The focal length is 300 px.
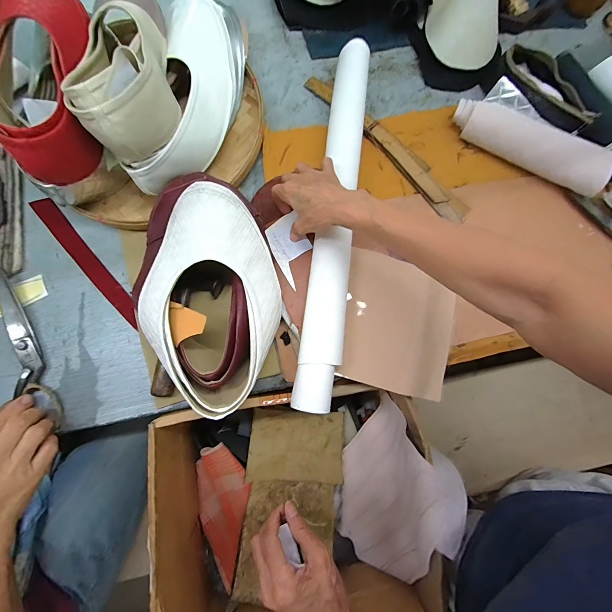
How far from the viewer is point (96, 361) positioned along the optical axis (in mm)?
414

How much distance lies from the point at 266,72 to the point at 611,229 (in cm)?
60.2

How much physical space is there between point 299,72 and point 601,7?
1.827 ft

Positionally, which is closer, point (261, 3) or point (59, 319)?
point (59, 319)

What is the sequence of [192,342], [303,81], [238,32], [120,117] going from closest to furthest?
[120,117] → [192,342] → [238,32] → [303,81]

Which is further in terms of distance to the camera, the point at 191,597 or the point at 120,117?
the point at 191,597

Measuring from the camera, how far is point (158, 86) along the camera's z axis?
0.346 metres

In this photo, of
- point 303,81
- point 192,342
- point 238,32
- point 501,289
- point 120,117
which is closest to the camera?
point 501,289

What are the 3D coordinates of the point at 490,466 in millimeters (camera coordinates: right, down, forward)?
(408, 355, 657)

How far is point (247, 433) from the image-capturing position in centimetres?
52.7

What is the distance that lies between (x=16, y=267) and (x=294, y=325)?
16.18 inches

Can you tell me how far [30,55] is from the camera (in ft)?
1.519

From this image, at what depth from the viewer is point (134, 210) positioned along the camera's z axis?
446 millimetres

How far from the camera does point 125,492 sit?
504 millimetres

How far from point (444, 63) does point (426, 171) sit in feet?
0.593

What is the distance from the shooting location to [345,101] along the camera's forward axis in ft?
1.411

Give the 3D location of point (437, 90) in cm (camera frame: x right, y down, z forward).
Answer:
(22.0, -36.2, 50.0)

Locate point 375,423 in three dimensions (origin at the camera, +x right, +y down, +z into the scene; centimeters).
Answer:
(12.1, 20.5, 52.2)

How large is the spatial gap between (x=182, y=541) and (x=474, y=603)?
1.259 feet

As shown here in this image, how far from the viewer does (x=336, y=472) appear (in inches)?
20.83

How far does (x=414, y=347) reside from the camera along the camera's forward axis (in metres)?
0.423

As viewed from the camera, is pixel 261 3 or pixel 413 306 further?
pixel 261 3

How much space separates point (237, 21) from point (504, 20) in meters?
0.443
